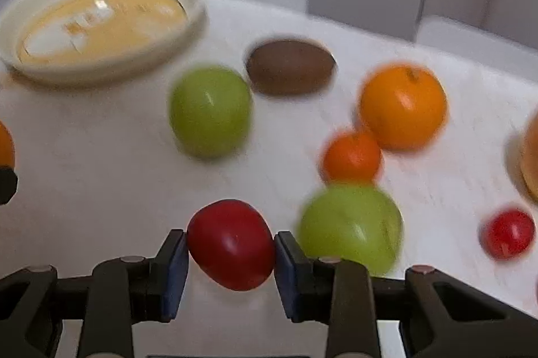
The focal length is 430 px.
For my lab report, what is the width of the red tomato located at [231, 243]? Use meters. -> 0.026 meters
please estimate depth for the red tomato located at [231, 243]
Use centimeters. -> 13.1 centimeters
